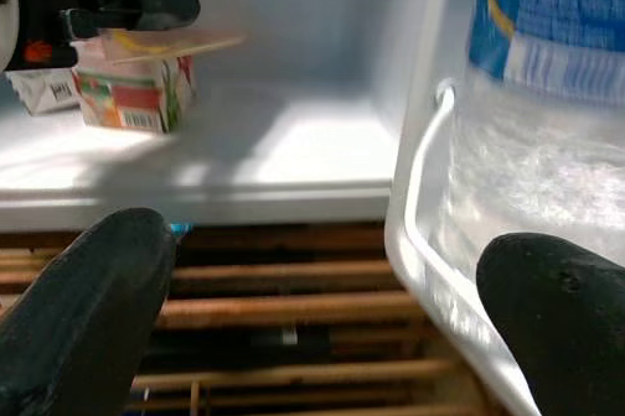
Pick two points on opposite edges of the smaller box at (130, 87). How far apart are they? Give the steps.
Actual span: about 8.8 cm
Edges: (74, 78), (195, 98)
Apparent span = sqrt((195 - 74)^2 + (98 - 78)^2) = 123 px
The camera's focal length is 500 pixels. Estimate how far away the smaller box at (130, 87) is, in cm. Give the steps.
Depth = focal length * actual span / apparent span = 500 * 8.8 / 123 = 35.8 cm
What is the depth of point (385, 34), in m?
0.360
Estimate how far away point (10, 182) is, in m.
0.311
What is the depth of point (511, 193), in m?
0.138
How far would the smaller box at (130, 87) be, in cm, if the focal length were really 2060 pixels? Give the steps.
Depth = focal length * actual span / apparent span = 2060 * 8.8 / 123 = 147.4 cm
